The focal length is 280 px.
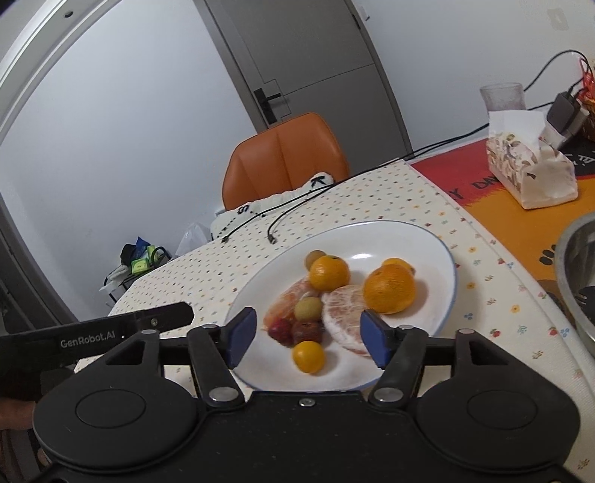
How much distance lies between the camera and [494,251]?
0.214 metres

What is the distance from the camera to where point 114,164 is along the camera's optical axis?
1.651 m

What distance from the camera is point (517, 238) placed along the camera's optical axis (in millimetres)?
219

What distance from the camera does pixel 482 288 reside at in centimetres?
19.2

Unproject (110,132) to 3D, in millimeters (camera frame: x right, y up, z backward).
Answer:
(-1321, 770, -1545)

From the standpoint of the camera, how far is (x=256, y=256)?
44.1 centimetres

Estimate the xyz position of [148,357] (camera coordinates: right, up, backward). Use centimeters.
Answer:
(-4.3, -3.3, -6.8)

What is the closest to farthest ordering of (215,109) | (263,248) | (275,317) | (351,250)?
(275,317), (351,250), (263,248), (215,109)

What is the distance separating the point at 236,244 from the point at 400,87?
140.4cm

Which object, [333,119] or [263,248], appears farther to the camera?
[333,119]

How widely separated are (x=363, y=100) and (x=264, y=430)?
179.2 centimetres

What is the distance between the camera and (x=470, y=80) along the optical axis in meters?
0.730

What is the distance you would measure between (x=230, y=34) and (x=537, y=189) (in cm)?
176.5

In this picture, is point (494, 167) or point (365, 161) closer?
point (494, 167)

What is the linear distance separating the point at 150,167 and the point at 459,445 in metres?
2.023

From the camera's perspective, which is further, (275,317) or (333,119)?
(333,119)

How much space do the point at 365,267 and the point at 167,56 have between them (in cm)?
186.2

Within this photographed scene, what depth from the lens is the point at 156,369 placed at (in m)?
0.063

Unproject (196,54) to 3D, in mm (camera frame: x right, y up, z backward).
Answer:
(-635, 1160, -1381)

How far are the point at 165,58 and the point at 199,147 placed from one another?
0.671 metres

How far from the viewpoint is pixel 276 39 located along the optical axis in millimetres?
1359

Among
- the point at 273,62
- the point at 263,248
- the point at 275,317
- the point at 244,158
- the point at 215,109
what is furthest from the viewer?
the point at 215,109

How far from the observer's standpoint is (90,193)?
1722mm
